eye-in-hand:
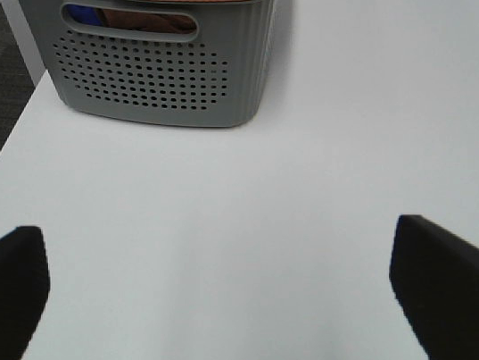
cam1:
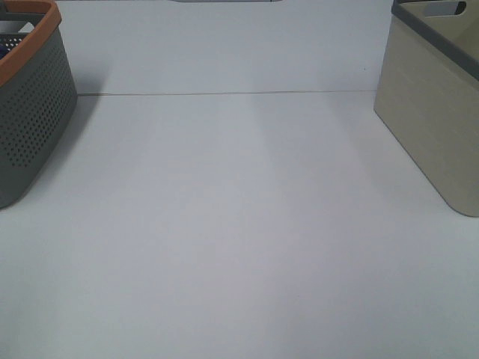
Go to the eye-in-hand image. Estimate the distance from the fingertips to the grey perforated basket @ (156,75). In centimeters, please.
32.2 centimetres

